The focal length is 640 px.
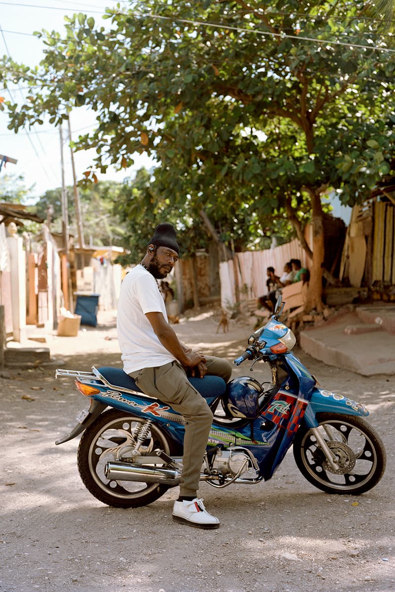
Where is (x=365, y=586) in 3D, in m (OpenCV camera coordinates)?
(0.76, 1.31, 2.88)

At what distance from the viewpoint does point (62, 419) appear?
703 cm

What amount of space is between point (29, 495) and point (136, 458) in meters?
0.98

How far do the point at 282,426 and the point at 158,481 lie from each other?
0.84m

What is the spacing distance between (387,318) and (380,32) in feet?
14.4

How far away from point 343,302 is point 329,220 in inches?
119

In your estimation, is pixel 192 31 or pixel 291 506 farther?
pixel 192 31

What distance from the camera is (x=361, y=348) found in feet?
32.2

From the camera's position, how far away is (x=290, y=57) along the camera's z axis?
9.22 metres

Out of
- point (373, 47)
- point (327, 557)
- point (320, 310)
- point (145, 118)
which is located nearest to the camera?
point (327, 557)

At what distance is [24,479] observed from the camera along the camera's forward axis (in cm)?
479

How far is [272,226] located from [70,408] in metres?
10.2

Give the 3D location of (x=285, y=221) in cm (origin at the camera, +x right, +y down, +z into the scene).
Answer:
(218, -186, 1588)

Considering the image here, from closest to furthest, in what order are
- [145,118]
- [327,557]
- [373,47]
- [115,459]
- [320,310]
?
1. [327,557]
2. [115,459]
3. [373,47]
4. [145,118]
5. [320,310]

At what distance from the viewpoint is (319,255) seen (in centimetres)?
1289

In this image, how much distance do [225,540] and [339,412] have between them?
1.12m

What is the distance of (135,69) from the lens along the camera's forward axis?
9953 mm

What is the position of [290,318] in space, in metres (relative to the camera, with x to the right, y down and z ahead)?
(1.97, 0.49, 13.60)

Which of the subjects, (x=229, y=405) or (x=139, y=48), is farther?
(x=139, y=48)

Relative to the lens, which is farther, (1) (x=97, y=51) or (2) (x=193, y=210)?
(2) (x=193, y=210)

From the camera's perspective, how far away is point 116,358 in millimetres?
12625

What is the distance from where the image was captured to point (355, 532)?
3.54m

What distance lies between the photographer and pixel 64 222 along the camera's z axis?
2177cm
